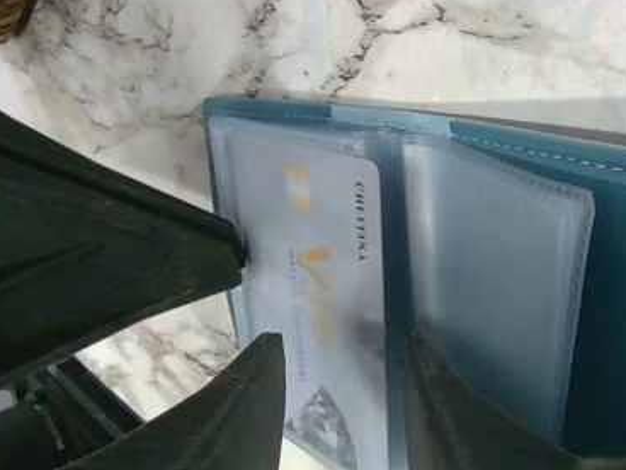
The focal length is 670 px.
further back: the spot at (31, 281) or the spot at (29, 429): spot at (29, 429)
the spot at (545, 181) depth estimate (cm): 11.6
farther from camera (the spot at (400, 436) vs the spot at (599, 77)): spot at (400, 436)
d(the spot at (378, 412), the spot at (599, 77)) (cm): 9.5
